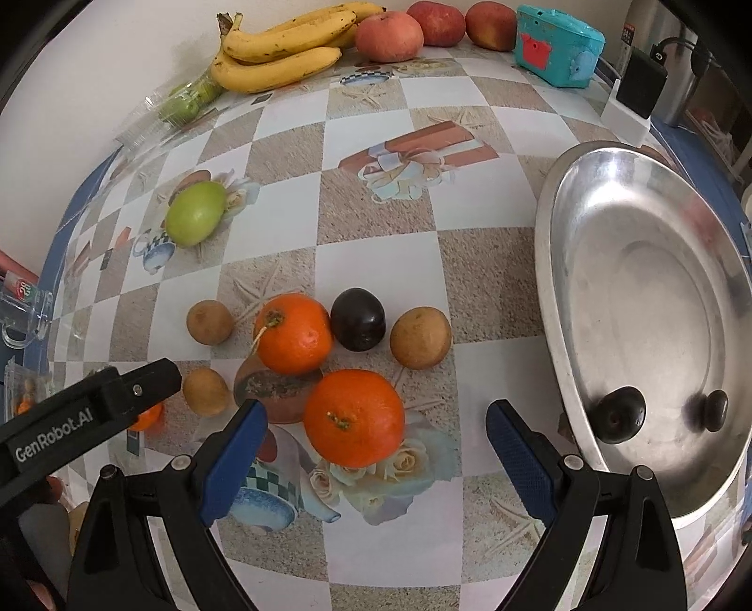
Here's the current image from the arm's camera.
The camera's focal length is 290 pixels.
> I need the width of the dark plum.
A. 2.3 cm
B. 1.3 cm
A. 2.3 cm
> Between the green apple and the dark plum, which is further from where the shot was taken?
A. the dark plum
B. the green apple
B. the green apple
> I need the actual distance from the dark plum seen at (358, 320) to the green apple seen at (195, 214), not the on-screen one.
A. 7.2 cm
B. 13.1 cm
B. 13.1 cm
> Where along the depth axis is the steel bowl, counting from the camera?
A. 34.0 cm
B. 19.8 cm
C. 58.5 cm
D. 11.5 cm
D. 11.5 cm
